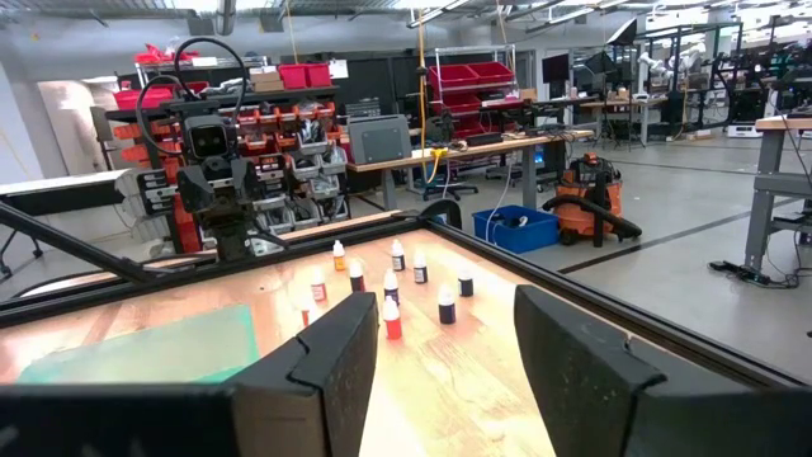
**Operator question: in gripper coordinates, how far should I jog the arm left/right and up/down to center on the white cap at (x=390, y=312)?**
0.031 m left / 0.188 m down

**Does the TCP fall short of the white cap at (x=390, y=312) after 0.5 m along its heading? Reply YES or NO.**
NO

